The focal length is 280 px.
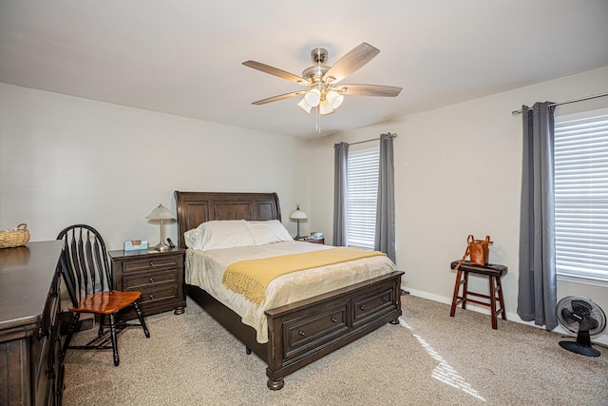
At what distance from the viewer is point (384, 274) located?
3.05 m

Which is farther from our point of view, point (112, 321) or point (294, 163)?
point (294, 163)

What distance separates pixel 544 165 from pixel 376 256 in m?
1.92

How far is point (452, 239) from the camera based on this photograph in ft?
11.9

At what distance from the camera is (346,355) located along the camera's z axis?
97.0 inches

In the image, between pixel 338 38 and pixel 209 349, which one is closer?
pixel 338 38

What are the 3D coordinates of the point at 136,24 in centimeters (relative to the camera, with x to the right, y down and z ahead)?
(-116, -124, 192)

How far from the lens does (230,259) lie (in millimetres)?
2971

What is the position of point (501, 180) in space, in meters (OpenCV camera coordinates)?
(2.29, -0.27, 3.22)

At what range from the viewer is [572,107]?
2768 mm

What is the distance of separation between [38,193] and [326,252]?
3.23 metres

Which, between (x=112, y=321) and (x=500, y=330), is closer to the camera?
(x=112, y=321)

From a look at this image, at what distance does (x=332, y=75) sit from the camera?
207 centimetres

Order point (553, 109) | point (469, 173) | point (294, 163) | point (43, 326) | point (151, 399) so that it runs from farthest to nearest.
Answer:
point (294, 163) → point (469, 173) → point (553, 109) → point (151, 399) → point (43, 326)

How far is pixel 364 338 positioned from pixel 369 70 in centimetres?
259

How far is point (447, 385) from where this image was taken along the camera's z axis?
6.72 ft

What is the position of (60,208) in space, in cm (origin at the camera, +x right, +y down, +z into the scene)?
(-276, 6, 314)

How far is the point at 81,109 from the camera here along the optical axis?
3.26 m

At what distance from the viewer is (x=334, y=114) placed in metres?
3.99

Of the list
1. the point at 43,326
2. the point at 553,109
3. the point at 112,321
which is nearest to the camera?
the point at 43,326

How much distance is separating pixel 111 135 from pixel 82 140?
0.30m

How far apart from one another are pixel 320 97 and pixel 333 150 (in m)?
2.94

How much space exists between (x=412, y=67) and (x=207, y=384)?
3.17m
